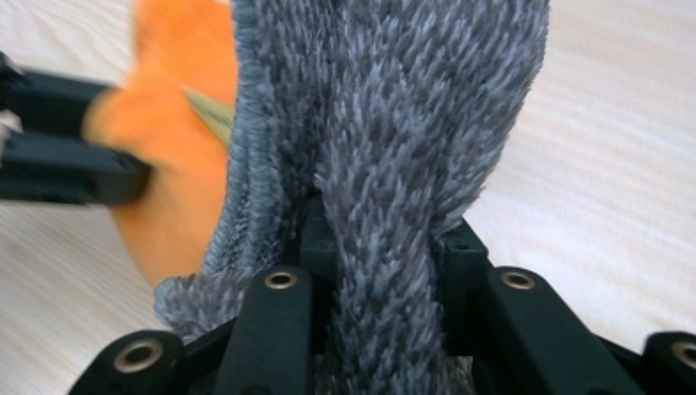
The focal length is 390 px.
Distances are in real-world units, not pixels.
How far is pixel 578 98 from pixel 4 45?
38.5 centimetres

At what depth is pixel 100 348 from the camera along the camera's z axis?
178mm

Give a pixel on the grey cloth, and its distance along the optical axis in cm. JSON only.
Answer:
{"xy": [385, 142], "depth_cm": 7.3}

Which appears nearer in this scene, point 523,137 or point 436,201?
point 436,201

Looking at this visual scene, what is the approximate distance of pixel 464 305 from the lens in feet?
0.26

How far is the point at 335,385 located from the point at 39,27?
0.33 meters

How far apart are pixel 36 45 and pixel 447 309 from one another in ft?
1.06

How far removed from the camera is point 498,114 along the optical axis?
0.08 metres

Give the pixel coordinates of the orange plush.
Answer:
[167, 123]

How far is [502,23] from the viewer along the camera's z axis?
7.1 cm

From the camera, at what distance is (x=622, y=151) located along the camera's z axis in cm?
22.7

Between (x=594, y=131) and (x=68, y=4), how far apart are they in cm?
37.2

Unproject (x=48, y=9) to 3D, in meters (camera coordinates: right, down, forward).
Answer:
(-0.218, -0.137, 0.275)

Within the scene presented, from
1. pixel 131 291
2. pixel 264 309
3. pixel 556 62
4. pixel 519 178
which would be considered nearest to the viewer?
pixel 264 309

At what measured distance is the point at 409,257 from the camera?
73mm

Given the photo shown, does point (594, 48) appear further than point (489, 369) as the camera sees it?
Yes

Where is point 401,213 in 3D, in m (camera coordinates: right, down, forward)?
(0.010, 0.003, 0.073)

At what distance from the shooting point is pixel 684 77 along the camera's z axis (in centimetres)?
25.2

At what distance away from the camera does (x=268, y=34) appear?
8.3 centimetres
